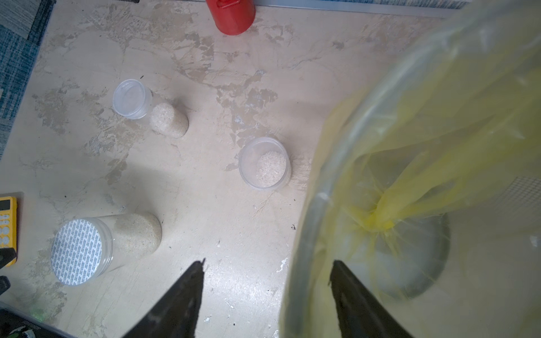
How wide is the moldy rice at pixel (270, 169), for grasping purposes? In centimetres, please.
The moldy rice at pixel (270, 169) is approximately 3.7 centimeters in width.
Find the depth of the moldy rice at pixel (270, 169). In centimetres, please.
In camera coordinates, the moldy rice at pixel (270, 169) has a depth of 24.5 centimeters.
